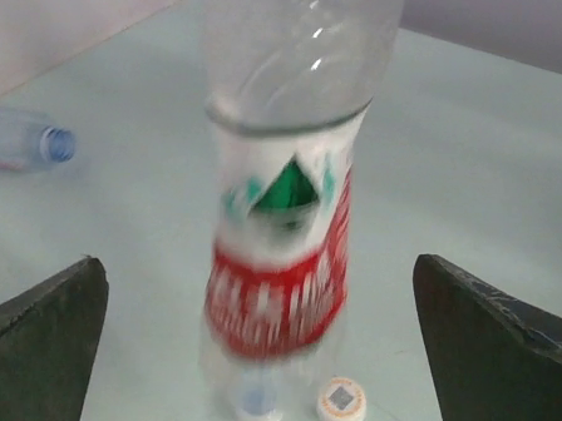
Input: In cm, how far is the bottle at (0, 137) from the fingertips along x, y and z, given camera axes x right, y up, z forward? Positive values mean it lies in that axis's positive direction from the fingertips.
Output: -24.0, 7.9, 34.4
